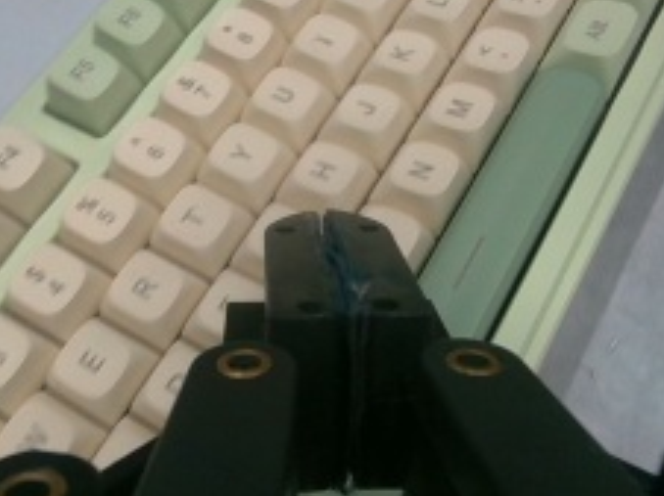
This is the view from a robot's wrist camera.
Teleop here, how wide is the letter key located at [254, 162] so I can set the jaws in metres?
0.017 m

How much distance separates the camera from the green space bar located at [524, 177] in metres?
0.136 m

